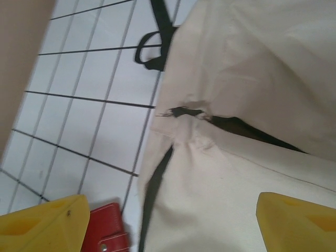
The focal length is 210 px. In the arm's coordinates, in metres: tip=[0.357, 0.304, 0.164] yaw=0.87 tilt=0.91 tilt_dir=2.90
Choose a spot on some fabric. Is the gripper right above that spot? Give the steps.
Fabric: pixel (237, 173)
Going straight down, the gripper lands at: (237, 200)
Offset right in the image ≈ 0.004 m
Offset up in the image ≈ 0.023 m
Image right, in the arm's axes = (cos(yaw), sin(yaw)) = (cos(0.87), sin(0.87)) = (0.645, 0.764)
Image up, in the arm's axes = (-sin(yaw), cos(yaw)) = (-0.764, 0.645)
Move = offset right × image right + offset up × image up = 0.004 × (0.645, 0.764) + 0.023 × (-0.764, 0.645) = (-0.015, 0.018) m
Goal = tip + move = (0.357, 0.304) + (-0.015, 0.018) = (0.342, 0.322) m
Distance to move = √((-0.015)² + 0.018²) = 0.023 m
Lined up (within 0.02 m)? 0.023 ≥ 0.02, so no
